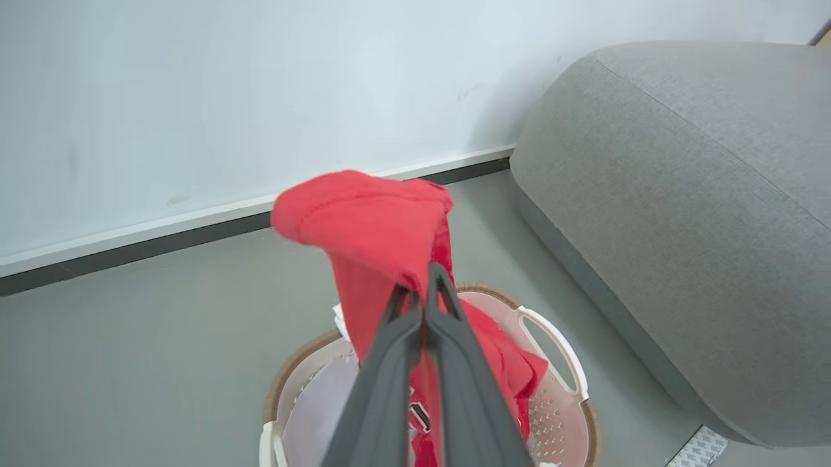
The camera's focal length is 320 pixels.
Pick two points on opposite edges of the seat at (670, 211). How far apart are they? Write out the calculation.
True size ≈ 51.3 cm
Opposite edges: (670, 41), (670, 394)
Size in pixels = 394 - 41 = 353 px
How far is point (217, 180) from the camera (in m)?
0.477
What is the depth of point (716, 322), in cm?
35.2
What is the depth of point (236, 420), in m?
0.399
